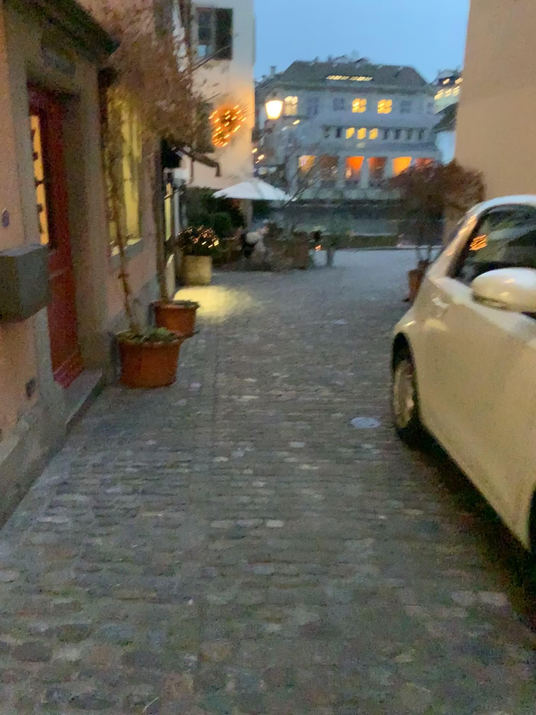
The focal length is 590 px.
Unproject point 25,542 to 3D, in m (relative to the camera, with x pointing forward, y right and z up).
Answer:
(2.32, -0.95, -0.76)

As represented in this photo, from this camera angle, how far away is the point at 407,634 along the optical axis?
1894mm

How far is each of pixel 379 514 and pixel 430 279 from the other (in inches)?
50.5

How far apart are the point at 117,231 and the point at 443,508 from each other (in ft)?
10.5

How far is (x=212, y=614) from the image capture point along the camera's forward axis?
1.95 m

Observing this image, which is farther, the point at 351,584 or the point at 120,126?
the point at 120,126

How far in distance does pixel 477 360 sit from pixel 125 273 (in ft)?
10.7

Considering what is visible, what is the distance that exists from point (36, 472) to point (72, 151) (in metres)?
2.24

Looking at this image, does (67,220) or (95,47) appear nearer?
(95,47)

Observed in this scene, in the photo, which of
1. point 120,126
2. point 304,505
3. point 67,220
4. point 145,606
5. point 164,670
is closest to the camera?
point 164,670

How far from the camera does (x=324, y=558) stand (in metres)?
2.30

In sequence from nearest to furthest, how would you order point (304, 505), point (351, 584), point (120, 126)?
point (351, 584) < point (304, 505) < point (120, 126)

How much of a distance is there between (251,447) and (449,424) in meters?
1.16

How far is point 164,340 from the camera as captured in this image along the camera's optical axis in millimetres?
4840

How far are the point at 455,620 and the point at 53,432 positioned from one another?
2.26 meters

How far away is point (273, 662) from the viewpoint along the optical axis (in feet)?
5.79

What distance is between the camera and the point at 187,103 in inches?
185

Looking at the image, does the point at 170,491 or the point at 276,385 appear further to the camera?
the point at 276,385

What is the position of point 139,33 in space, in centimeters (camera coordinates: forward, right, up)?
(387, -84, 208)

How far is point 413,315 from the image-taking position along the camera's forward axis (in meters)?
3.41

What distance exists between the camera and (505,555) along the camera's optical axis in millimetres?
2393

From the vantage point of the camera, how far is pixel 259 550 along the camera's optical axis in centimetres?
234

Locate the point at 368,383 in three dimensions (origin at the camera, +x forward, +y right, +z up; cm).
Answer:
(456, 79, -26)
